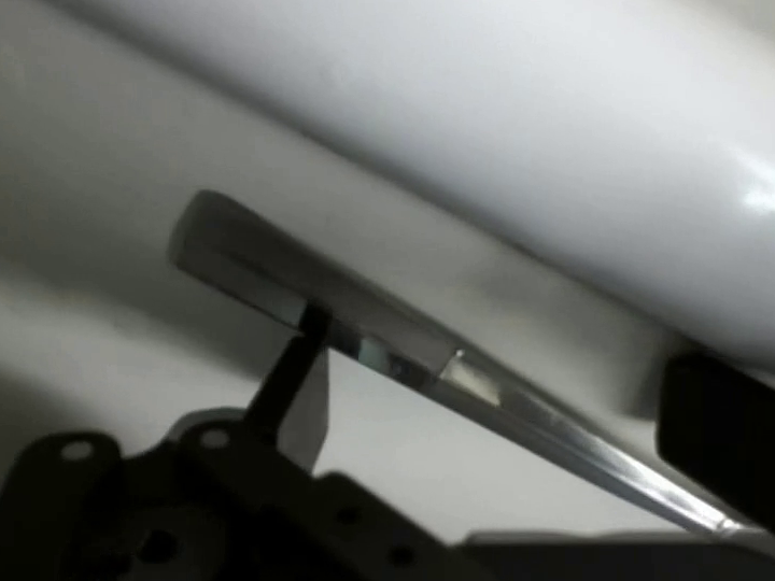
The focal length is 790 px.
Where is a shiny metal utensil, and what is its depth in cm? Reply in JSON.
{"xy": [234, 250], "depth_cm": 14.6}
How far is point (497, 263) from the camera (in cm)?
14.0
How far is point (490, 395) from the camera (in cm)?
15.4
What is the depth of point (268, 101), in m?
0.120
